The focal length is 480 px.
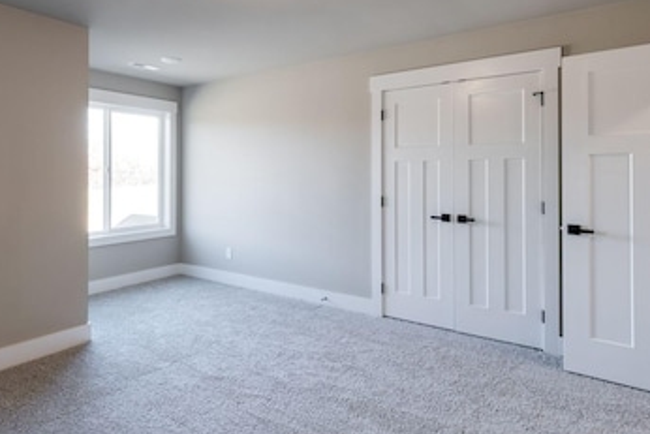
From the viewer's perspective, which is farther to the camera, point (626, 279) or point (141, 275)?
point (141, 275)

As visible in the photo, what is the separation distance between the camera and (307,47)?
14.1ft

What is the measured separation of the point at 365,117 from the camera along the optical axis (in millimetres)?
4525

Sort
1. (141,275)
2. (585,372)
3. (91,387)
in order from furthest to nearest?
1. (141,275)
2. (585,372)
3. (91,387)

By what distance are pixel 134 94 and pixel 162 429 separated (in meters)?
3.89

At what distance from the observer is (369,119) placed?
4505mm

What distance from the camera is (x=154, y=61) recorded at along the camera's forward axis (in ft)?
14.7

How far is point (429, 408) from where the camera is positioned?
293cm

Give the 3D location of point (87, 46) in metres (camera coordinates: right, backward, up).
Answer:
(-1.88, -3.41, 1.35)

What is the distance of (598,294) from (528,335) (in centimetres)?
69

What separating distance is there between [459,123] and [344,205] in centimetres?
132

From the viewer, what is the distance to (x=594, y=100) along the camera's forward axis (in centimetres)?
333

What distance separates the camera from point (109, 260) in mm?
5077

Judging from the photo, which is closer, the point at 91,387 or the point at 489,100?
the point at 91,387

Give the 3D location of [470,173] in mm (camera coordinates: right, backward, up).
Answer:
(1128, -4044, 376)

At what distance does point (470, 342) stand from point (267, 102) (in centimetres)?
299

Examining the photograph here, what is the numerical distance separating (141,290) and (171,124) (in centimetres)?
202

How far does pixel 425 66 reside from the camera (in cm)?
415

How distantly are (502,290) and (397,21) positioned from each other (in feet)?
7.27

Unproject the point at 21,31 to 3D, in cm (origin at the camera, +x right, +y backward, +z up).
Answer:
(-213, -295, 130)

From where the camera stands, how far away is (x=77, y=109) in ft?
11.1

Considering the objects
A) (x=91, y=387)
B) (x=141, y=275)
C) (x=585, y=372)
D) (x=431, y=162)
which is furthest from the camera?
(x=141, y=275)
